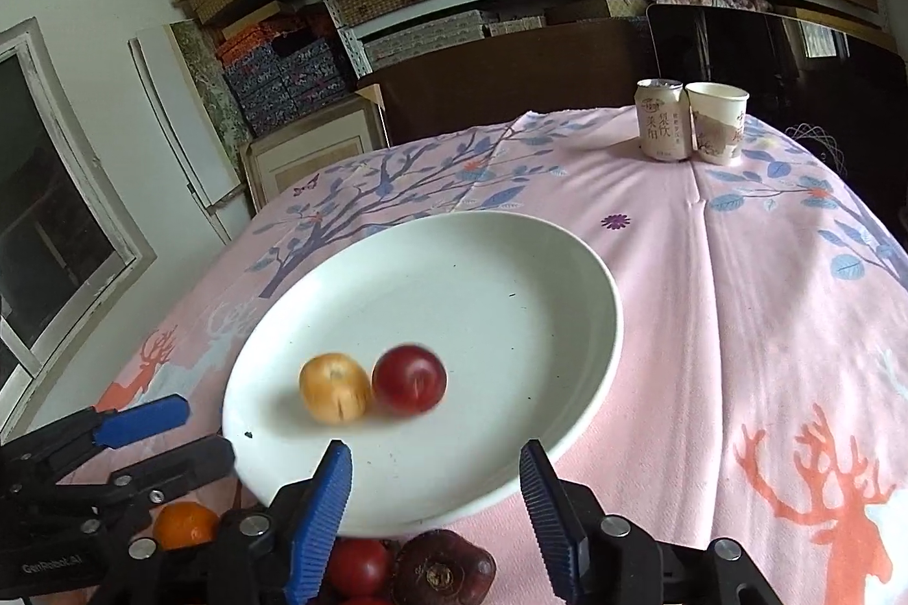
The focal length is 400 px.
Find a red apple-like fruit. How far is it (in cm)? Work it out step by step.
Location: (407, 373)
Edges: (378, 359), (439, 400)
Size in the image = √((439 − 378)² + (400 − 359)²) = 73 px
Physical size ≈ 3.9 cm
Depth = focal length × physical size ÷ size in the image = 400 × 3.9 ÷ 73 = 21.4 cm
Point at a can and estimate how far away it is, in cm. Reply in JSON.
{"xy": [663, 104], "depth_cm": 31.3}
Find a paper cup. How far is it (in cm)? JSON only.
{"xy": [717, 107], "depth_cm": 27.6}
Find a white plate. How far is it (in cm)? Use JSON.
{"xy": [519, 308], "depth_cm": 25.6}
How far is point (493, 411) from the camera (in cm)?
21.0
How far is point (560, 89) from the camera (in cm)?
94.1
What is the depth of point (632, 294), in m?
0.240
